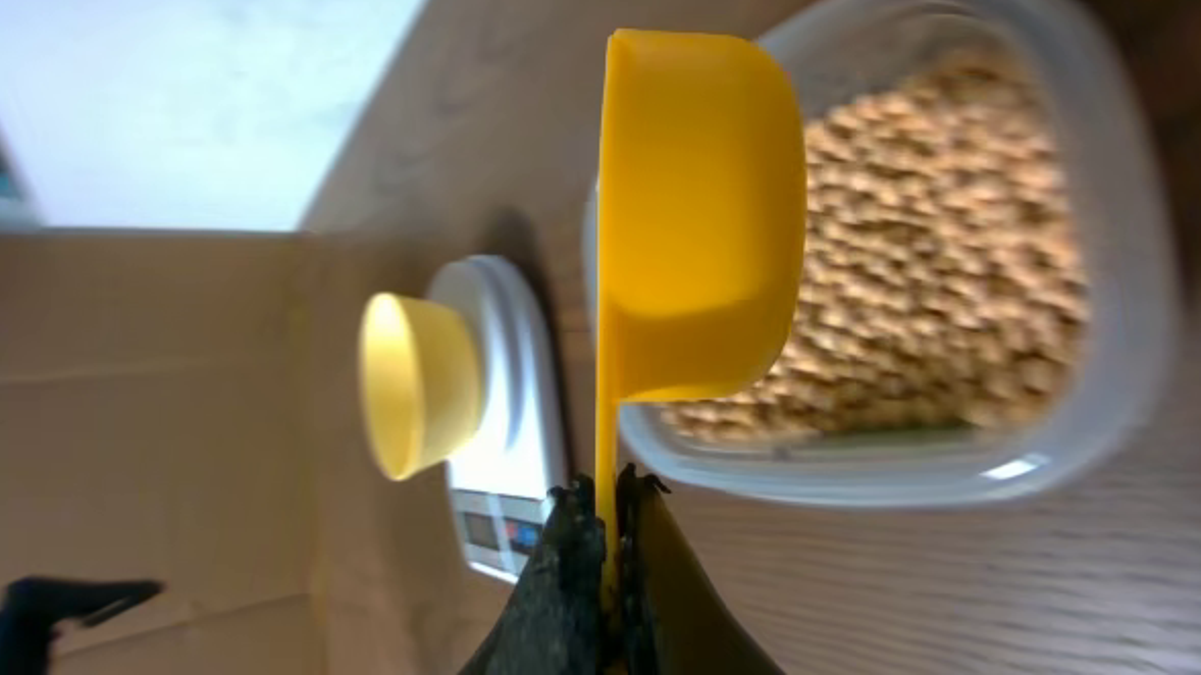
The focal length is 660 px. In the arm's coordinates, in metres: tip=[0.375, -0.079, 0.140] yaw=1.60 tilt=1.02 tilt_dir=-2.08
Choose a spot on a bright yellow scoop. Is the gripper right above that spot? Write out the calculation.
Bright yellow scoop: at (702, 143)
Going straight down, the gripper lands at: (909, 471)
Offset right in the picture: about 0.012 m (measured in the arm's xy plane; from this camera angle, the point appears left of the landing spot)
Offset up in the picture: about 0.058 m
Picture right, in the arm's axes = (cos(yaw), sin(yaw)) = (cos(1.60), sin(1.60)) = (-0.029, 1.000)
Picture up, in the arm's axes = (-sin(yaw), cos(yaw)) = (-1.000, -0.029)
Move = offset right * picture right + offset up * picture up = 0.012 * (-0.029, 1.000) + 0.058 * (-1.000, -0.029) = (-0.058, 0.010) m
New position = tip + move = (0.375, -0.079) + (-0.058, 0.010) = (0.317, -0.069) m
Length of the move = sqrt((-0.058)^2 + 0.010^2) = 0.059 m
Lined up (within 0.02 m)? 0.059 >= 0.02, so no
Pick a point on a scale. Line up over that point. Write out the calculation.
Scale: at (506, 472)
Going straight down, the gripper lands at: (909, 471)
Offset right in the picture: about -0.300 m
Offset up in the picture: about -0.064 m
Picture right, in the arm's axes = (cos(yaw), sin(yaw)) = (cos(1.60), sin(1.60)) = (-0.029, 1.000)
Picture up, in the arm's axes = (-sin(yaw), cos(yaw)) = (-1.000, -0.029)
Move = offset right * picture right + offset up * picture up = -0.300 * (-0.029, 1.000) + (-0.064) * (-1.000, -0.029) = (0.073, -0.298) m
New position = tip + move = (0.375, -0.079) + (0.073, -0.298) = (0.448, -0.377) m
Length of the move = sqrt(0.073^2 + (-0.298)^2) = 0.307 m
Already lined up (within 0.02 m)? 0.307 >= 0.02, so no
